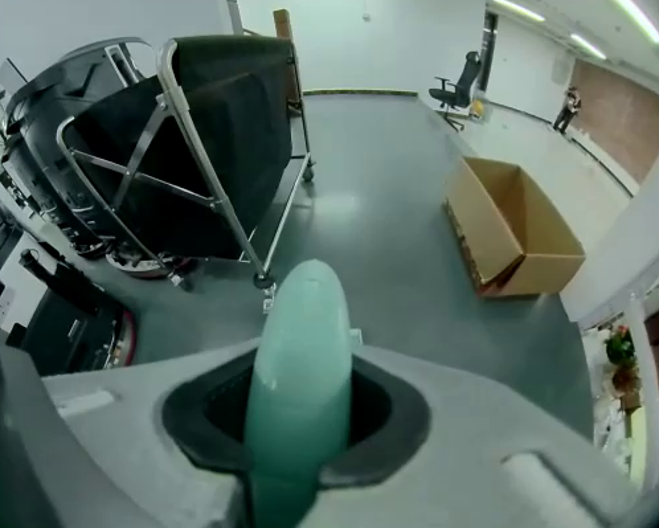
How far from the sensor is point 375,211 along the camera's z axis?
3.435 feet

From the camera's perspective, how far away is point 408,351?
0.673 m

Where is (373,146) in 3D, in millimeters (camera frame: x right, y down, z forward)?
(391, -962, 1485)

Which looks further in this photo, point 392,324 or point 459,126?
point 459,126

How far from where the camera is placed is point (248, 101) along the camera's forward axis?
39.4cm

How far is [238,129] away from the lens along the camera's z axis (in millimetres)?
392

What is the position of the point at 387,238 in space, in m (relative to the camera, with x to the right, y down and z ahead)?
(0.276, -0.116, 0.942)

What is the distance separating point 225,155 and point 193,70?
19.6 centimetres

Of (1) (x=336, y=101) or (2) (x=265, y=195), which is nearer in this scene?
(2) (x=265, y=195)

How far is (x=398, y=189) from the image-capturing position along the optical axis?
1155 mm

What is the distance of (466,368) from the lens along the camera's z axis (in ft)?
2.055

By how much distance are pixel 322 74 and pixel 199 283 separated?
3.647 meters

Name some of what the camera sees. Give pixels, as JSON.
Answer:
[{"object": "green handle", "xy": [302, 350]}, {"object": "black folding cart", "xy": [207, 151]}, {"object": "cardboard box", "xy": [514, 230]}]

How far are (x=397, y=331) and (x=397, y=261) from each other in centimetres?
30.4

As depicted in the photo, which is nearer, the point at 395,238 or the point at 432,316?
the point at 432,316

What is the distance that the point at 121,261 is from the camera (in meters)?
0.732

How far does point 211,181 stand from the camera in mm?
322

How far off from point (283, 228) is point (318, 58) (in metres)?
3.326
